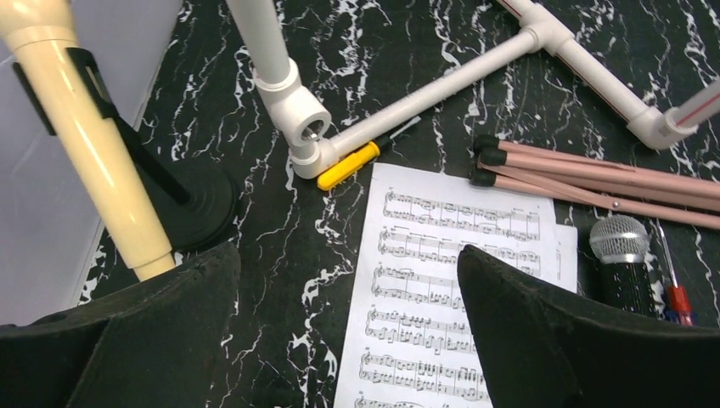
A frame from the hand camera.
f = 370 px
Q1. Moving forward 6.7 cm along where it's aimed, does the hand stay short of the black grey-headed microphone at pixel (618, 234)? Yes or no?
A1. Yes.

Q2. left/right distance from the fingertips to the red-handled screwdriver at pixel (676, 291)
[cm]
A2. 32.7 cm to the right.

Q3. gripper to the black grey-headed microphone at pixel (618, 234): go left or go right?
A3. Right.

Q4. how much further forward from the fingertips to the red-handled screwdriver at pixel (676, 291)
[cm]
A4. 8.6 cm.

